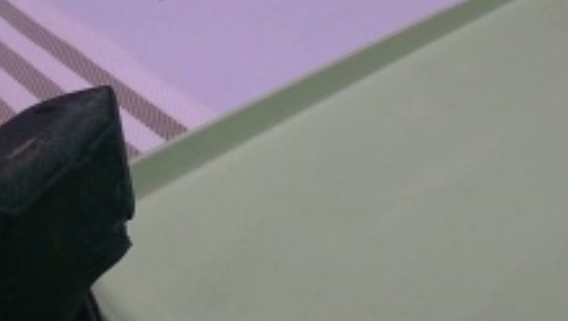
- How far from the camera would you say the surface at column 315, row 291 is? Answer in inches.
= 6.8
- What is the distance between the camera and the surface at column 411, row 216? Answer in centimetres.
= 19.7
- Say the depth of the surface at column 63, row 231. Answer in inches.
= 3.1
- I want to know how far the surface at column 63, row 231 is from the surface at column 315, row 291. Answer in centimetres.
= 10.7
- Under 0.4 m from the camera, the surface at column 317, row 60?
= Yes
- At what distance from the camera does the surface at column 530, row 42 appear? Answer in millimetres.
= 301
